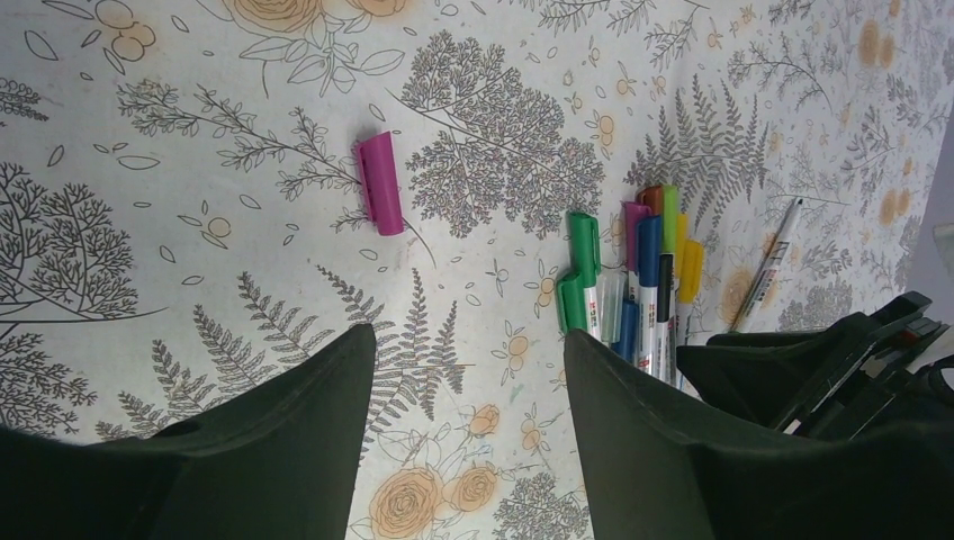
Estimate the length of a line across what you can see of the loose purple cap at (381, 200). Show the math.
True size ~ 4.0 cm
Endpoints: (372, 137), (386, 235)
Size in pixels = sqrt((386 - 372)**2 + (235 - 137)**2) = 99 px
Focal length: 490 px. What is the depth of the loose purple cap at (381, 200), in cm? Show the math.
Depth = focal length * true size / size in pixels = 490 * 4.0 / 99 = 19.8 cm
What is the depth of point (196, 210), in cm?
17.1
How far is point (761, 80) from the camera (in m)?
0.343
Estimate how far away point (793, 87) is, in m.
0.367
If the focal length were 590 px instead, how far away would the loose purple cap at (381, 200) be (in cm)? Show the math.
Depth = focal length * true size / size in pixels = 590 * 4.0 / 99 = 23.8 cm
